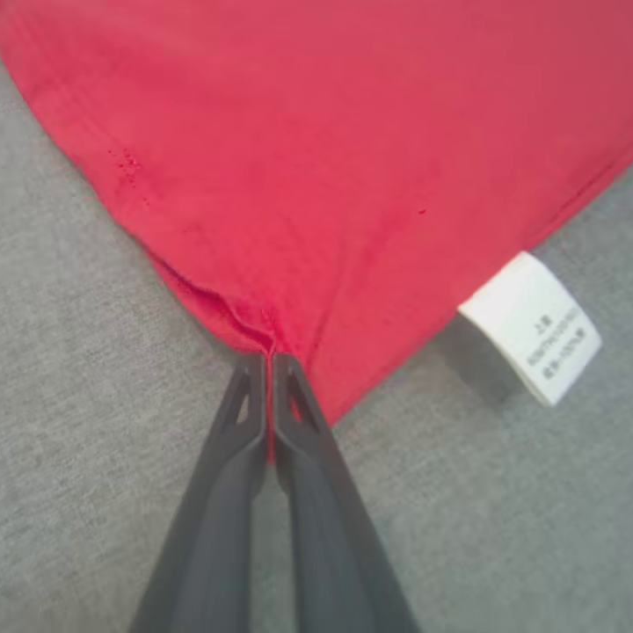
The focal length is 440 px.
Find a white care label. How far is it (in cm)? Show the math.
Location: (531, 327)
Edge pixels: (492, 278), (580, 375)
Span in the image = sqrt((580 - 492)^2 + (375 - 278)^2) = 131 px
Physical span ≈ 3.0 cm
Distance from the camera = focal length * physical span / span in the image = 440 * 3.0 / 131 = 10.1 cm
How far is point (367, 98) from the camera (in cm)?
15.1
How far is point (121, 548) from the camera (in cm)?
10.8
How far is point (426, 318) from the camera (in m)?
0.12
